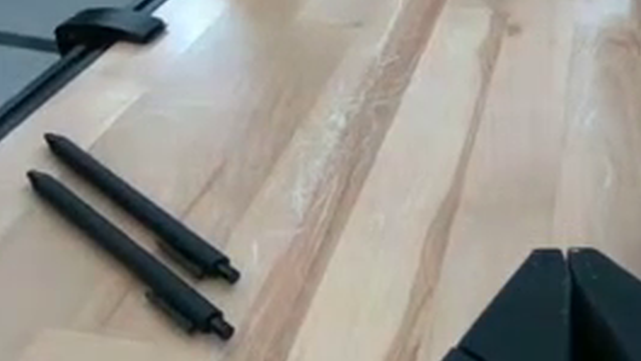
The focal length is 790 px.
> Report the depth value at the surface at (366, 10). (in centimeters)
Depth: 54.5 centimeters.
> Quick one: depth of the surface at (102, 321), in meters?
About 0.328 meters from the camera.
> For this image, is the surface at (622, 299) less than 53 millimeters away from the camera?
No
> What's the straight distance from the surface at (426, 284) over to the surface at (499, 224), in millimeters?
~53 millimeters
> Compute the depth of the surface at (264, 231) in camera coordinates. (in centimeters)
Somewhere near 36.5 centimeters.
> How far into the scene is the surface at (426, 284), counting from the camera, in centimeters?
Maybe 33.2 centimeters.
